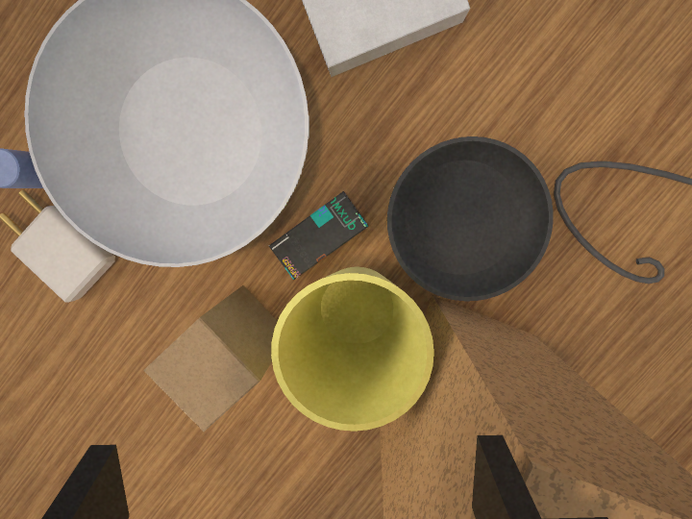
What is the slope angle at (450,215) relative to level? 0 deg.
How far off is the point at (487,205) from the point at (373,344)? 10.4 centimeters.
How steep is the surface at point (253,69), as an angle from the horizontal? 35 deg.
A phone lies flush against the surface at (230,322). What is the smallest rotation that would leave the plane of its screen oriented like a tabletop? 90 deg.
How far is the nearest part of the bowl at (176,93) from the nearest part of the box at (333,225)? 1.9 centimeters.
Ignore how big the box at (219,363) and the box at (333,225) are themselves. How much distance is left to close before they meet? 2.7 centimeters.
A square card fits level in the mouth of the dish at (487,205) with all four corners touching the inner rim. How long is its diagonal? 8.3 centimeters.
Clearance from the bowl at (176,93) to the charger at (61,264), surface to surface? 2.4 centimeters.
